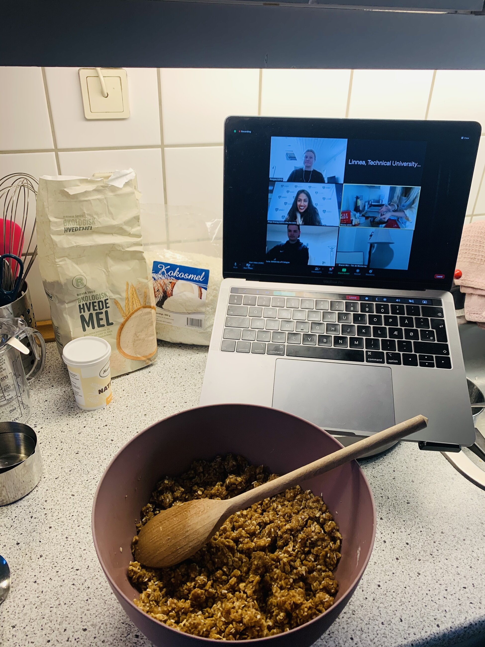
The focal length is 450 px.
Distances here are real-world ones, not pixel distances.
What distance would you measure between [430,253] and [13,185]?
0.76 meters

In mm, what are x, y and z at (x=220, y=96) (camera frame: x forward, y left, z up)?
(876, 42, 444)

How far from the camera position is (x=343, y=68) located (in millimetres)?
366

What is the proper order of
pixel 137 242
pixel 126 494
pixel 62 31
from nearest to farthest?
1. pixel 62 31
2. pixel 126 494
3. pixel 137 242

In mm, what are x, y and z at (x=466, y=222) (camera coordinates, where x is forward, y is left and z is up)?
(1121, -560, 253)

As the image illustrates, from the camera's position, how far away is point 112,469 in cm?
45

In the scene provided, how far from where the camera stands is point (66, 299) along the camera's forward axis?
0.73 metres

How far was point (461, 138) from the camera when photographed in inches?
26.8

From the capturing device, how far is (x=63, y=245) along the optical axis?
70cm

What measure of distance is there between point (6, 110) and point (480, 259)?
0.92m

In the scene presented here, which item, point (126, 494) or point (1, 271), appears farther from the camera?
point (1, 271)

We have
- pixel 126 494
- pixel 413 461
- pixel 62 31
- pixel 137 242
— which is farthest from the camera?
pixel 137 242

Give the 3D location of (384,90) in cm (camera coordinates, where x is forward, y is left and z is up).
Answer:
(92, -29, 48)

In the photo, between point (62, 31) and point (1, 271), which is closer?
point (62, 31)

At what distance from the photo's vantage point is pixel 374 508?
0.43 metres

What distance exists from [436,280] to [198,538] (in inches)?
22.5

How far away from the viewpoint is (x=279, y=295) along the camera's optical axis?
0.77 meters

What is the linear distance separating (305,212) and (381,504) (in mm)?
455

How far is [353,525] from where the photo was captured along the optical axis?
45cm

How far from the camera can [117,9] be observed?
33 cm

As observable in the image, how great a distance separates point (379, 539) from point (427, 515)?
0.08 meters

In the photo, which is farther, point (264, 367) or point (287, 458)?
point (264, 367)

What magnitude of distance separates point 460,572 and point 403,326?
14.0 inches
